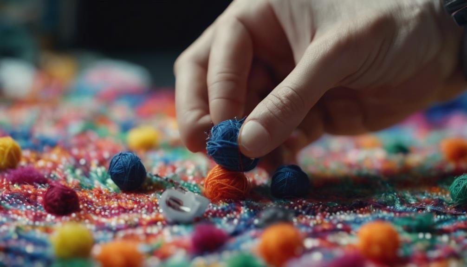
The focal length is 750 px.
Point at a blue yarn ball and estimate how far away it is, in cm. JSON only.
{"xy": [228, 147], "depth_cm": 37.3}
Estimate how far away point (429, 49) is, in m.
0.439
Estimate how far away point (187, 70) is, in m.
0.446
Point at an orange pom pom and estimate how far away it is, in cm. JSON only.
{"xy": [225, 185], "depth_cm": 38.0}
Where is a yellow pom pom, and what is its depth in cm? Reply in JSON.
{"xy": [72, 241], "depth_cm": 31.5}
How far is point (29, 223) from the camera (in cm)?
34.7
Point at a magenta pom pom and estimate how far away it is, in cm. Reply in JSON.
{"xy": [25, 176], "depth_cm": 40.4}
